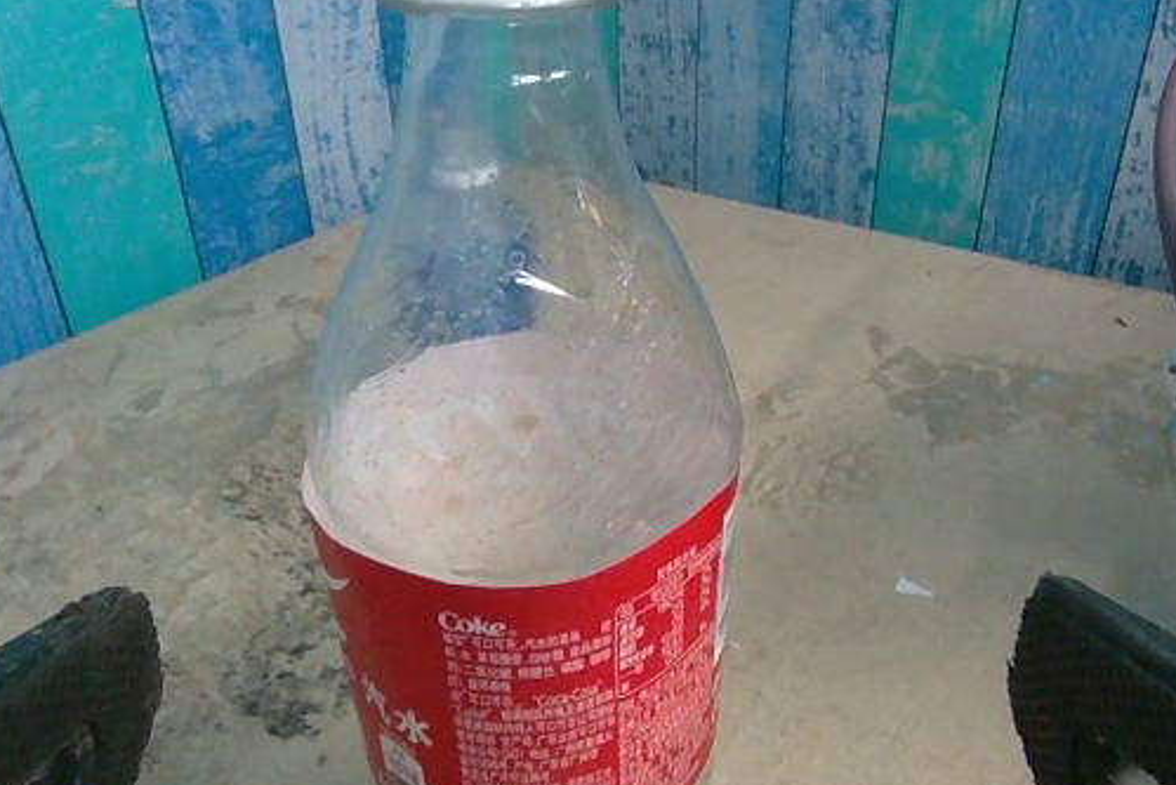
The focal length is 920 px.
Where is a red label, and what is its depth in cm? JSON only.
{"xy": [538, 717], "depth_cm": 13.5}
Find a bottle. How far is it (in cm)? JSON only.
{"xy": [522, 453], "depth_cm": 12.3}
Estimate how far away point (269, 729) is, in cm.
29.9
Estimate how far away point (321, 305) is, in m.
0.57
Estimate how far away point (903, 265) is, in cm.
61.8
